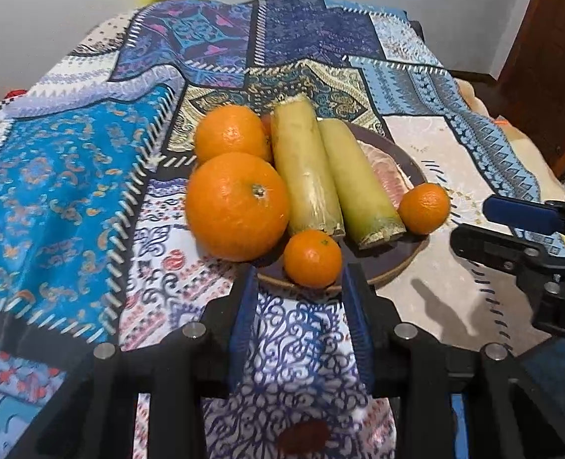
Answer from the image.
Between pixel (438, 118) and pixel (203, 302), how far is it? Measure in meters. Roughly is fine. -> 0.34
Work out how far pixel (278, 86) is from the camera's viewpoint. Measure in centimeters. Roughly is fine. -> 34
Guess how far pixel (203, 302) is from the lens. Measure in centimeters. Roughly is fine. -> 19
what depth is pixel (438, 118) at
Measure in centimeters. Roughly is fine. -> 33
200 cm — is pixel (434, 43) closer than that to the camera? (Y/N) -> Y.
